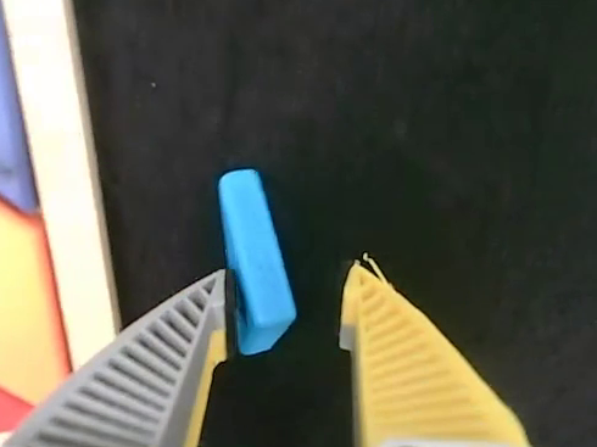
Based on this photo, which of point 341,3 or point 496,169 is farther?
point 496,169

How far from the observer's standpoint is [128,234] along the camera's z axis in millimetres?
124

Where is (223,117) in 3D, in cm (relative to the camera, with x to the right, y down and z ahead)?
(-1.6, -2.3, 12.0)

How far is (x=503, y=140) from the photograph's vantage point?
13.6 centimetres

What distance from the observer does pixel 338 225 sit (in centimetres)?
13.5

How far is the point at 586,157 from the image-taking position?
0.142m

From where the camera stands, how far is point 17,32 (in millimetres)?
103

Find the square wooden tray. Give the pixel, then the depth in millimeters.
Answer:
[78,151], 113 millimeters

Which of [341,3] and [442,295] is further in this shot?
[442,295]

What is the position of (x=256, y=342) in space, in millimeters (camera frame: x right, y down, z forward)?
(-10, 28, 132)

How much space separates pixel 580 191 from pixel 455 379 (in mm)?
77

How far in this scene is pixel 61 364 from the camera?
0.422 feet

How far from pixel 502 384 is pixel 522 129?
74 mm

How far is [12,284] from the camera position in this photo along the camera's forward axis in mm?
119

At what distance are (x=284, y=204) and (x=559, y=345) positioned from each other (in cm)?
9.2

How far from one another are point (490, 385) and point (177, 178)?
4.19 inches

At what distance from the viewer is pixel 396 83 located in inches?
4.93

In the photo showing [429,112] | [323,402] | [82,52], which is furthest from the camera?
[323,402]
